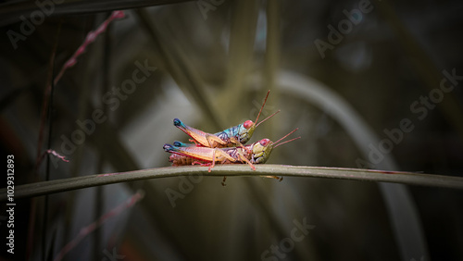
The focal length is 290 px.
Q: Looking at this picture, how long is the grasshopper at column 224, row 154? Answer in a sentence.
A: The length of the grasshopper at column 224, row 154 is about 36 mm.
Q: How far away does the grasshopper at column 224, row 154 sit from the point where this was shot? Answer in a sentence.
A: The camera is separated from the grasshopper at column 224, row 154 by 79 mm.
